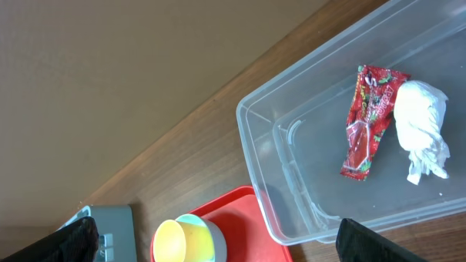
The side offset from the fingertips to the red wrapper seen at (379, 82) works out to 18.7 cm to the right.
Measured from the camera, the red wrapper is 28.9 cm away.
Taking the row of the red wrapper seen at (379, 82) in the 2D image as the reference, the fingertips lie below it.
